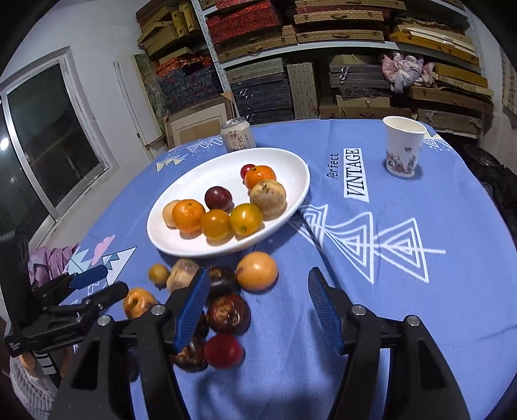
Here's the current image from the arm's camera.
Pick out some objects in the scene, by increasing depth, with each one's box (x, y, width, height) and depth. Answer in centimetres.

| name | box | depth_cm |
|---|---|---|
| red tomato | [204, 333, 40, 36] | 12.9 |
| dark brown chestnut | [170, 335, 38, 37] | 13.2 |
| dark brown chestnut | [194, 311, 16, 28] | 15.6 |
| dark brown chestnut | [207, 294, 44, 41] | 15.7 |
| dark brown chestnut | [208, 267, 33, 35] | 17.2 |
| yellow-orange tomato | [122, 288, 36, 31] | 17.3 |
| yellow-orange tomato | [236, 251, 42, 40] | 17.7 |
| white paper cup | [383, 116, 44, 62] | 19.9 |
| yellow-orange tomato | [230, 204, 33, 32] | 21.3 |
| yellow-orange tomato | [201, 209, 31, 32] | 22.4 |
| small brown fruit | [250, 180, 37, 40] | 22.9 |
| round orange fruit | [172, 199, 34, 35] | 24.3 |
| yellow-orange tomato | [244, 165, 33, 25] | 27.2 |
| small brown fruit | [162, 200, 18, 29] | 27.8 |
| white oval plate | [147, 148, 163, 109] | 29.8 |
| storage box | [227, 58, 58, 25] | 96.5 |

